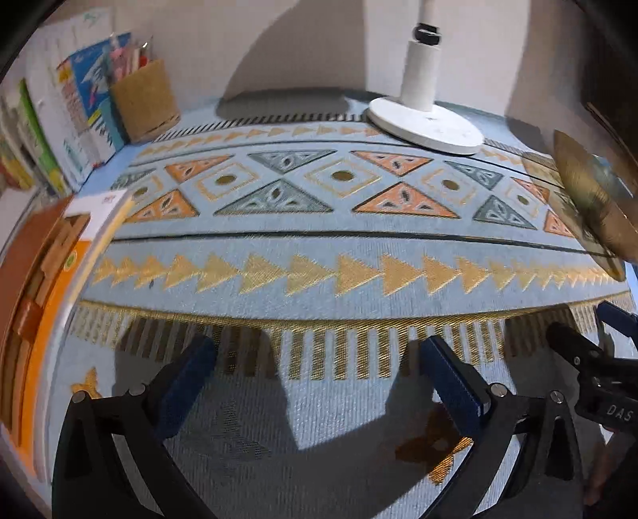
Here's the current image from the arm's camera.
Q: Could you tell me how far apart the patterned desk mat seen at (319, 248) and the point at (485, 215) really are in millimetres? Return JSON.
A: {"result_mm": 146}
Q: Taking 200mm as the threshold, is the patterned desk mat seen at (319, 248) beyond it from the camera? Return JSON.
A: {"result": false}
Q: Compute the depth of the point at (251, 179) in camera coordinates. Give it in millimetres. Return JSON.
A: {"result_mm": 190}
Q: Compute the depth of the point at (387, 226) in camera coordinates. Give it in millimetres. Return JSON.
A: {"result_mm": 157}
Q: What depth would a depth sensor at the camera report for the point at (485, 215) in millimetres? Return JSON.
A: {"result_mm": 167}
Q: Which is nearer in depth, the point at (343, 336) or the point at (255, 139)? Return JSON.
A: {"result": "point at (343, 336)"}
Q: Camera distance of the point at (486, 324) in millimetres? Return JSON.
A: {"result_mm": 115}
